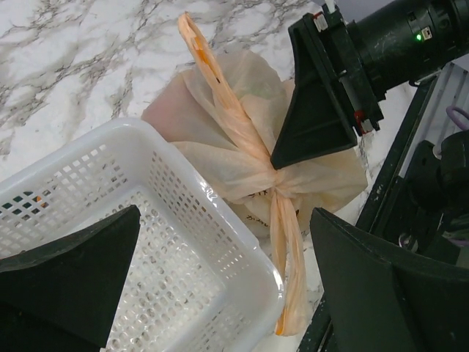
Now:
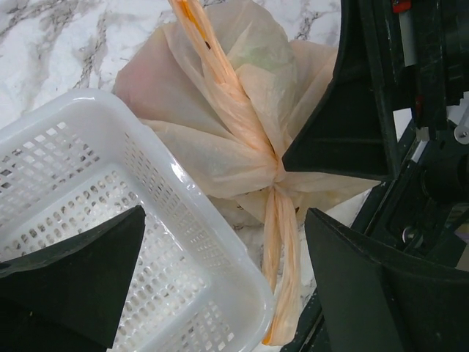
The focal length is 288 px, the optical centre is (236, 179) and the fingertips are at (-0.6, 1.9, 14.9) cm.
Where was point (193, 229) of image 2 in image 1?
[210, 233]
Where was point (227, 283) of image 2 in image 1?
[241, 280]
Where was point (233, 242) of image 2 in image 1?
[246, 235]
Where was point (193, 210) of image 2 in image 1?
[211, 210]
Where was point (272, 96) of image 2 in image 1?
[268, 116]
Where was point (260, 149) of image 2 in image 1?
[261, 159]
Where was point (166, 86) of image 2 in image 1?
[185, 115]
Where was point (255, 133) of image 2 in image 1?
[256, 146]
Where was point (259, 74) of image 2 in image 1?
[258, 101]
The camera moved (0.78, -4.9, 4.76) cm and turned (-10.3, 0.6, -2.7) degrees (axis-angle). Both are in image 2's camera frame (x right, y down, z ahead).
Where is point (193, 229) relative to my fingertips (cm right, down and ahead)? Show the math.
Match in image 1: (210, 233)
Lens distortion: small
Without the rotation = (210, 233) rotated by (10.3, -0.6, 2.7) degrees = (206, 179)
Shift in y = 179 - 229 = -50 px
Pixels from centre = 179 - 179 = 0 px
Depth = (focal length * move down - pixels from centre * move ahead) / shift = (288 * (-4.9) - 0 * 4.76) / (-50) = (-1411.2 - 0) / (-50) = -1411.2 / (-50) = 28.2 cm
Right of the camera = (x - centre x) * depth / focal length = (193 - 236) * 28.2 / 288 = -4.2 cm
Down from the camera = (y - centre y) * depth / focal length = (229 - 179) * 28.2 / 288 = 4.9 cm
From the fingertips = (right, down, depth) - fingertips = (-4.2, 4.9, 28.2) - (-0.6, 1.9, 14.9) = (-3.6, 3.0, 13.3) cm
Between the fingers? no
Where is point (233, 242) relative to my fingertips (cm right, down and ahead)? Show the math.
Match in image 1: (246, 235)
Lens distortion: small
Without the rotation = (246, 235) rotated by (10.3, -0.6, 2.7) degrees = (241, 183)
Shift in y = 183 - 242 = -59 px
Pixels from centre = 183 - 179 = 4 px
Depth = (focal length * move down - pixels from centre * move ahead) / shift = (288 * (-4.9) - 4 * 4.76) / (-59) = (-1411.2 - 19.04) / (-59) = -1430.24 / (-59) = 24.2 cm
Right of the camera = (x - centre x) * depth / focal length = (233 - 236) * 24.2 / 288 = -0.3 cm
Down from the camera = (y - centre y) * depth / focal length = (242 - 179) * 24.2 / 288 = 5.3 cm
From the fingertips = (right, down, depth) - fingertips = (-0.3, 5.3, 24.2) - (-0.6, 1.9, 14.9) = (0.3, 3.4, 9.3) cm
Between the fingers? no
